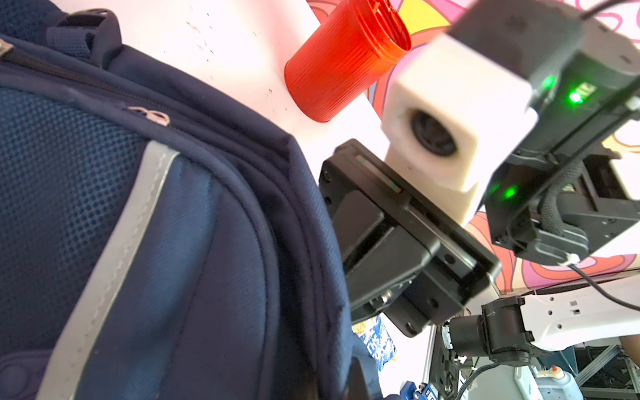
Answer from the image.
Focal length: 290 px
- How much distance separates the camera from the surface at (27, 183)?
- roughly 3.3 in
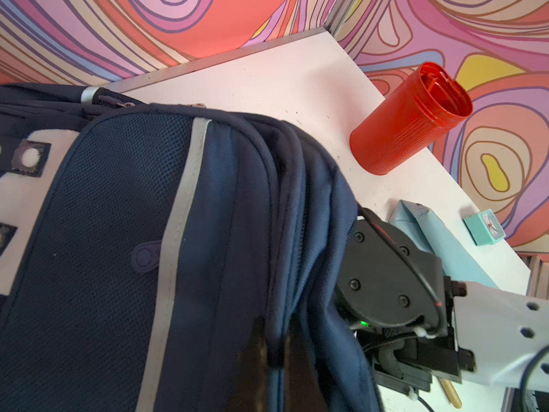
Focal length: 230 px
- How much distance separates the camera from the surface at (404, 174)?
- roughly 19.5 in
